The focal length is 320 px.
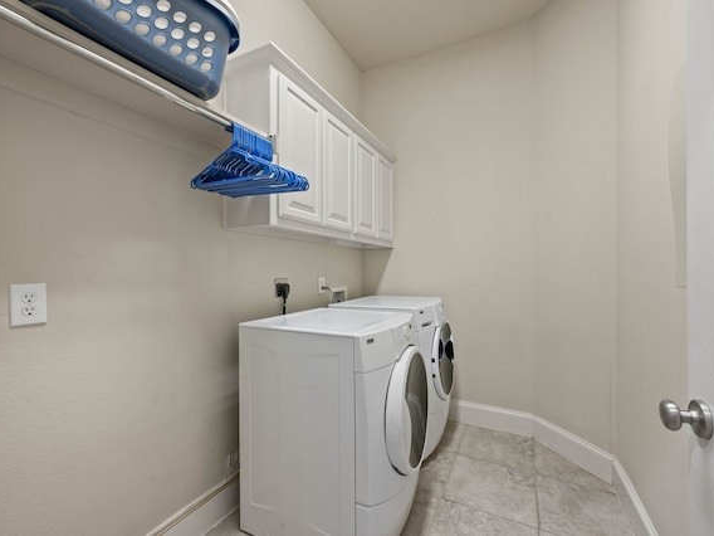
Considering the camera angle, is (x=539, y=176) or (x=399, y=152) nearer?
(x=539, y=176)

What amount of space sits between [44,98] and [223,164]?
1.74 feet

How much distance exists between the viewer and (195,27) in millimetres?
958

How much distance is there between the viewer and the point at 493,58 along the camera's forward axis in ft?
8.03

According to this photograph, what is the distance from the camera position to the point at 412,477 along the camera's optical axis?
1.42 m

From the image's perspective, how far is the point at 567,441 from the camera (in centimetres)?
203

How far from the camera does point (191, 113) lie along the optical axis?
1217 millimetres

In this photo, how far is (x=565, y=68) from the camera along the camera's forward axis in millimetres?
2075

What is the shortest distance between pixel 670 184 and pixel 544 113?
1.30 meters

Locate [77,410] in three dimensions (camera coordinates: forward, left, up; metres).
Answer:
(1.05, 0.92, -0.47)

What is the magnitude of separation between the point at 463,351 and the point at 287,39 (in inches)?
100

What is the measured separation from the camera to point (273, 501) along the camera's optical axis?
136 cm

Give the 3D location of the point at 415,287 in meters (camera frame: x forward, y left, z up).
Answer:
(2.76, -0.51, -0.17)

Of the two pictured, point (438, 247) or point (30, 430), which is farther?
point (438, 247)

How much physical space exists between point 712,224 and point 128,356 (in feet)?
5.49

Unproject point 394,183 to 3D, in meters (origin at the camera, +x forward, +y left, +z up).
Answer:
(2.85, -0.33, 0.76)

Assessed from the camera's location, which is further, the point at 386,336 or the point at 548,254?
the point at 548,254

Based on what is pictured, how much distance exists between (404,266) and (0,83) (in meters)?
2.43

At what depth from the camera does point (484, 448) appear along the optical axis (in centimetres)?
215

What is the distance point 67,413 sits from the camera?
3.37 feet

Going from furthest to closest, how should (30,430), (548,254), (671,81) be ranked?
(548,254) > (671,81) > (30,430)

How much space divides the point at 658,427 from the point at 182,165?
2263 mm

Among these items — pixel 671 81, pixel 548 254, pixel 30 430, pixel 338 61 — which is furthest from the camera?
pixel 338 61
